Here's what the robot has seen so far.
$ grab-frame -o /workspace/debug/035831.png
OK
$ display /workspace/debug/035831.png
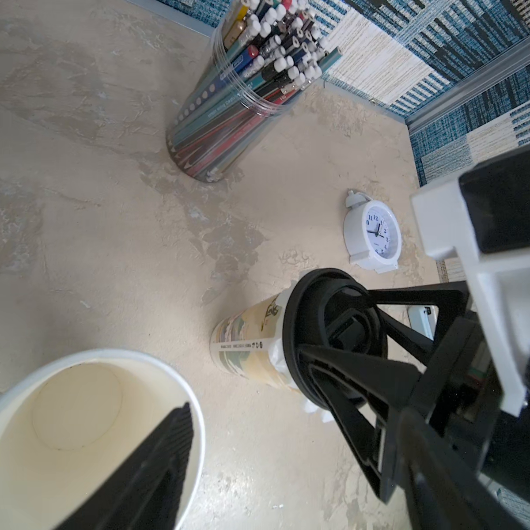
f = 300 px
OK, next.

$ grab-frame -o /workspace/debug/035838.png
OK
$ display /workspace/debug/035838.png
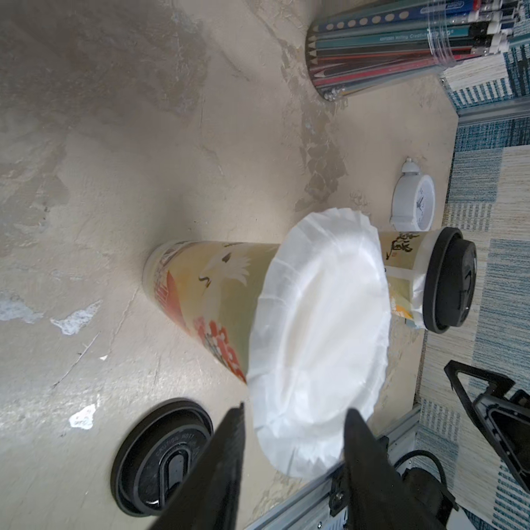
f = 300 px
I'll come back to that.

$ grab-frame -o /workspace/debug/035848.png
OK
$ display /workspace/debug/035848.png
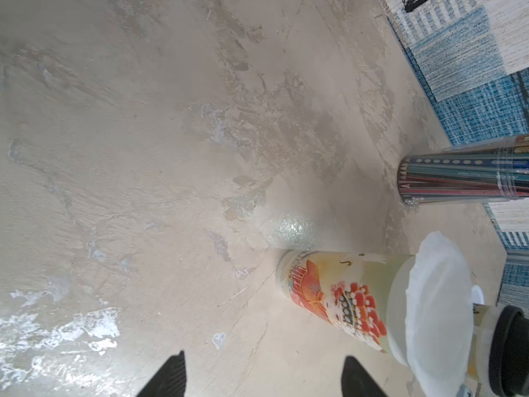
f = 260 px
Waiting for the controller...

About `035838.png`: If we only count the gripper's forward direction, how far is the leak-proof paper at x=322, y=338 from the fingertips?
Approximately 0.041 metres.
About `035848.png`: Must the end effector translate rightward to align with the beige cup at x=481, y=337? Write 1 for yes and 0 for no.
1
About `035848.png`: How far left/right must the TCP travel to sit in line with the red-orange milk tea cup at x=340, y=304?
Maybe 0.064 metres right.
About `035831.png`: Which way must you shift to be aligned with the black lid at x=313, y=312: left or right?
Right, no doubt.
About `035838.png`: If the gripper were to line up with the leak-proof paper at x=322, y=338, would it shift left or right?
I'd say right.
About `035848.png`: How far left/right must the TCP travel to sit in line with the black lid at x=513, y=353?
About 0.239 metres right.
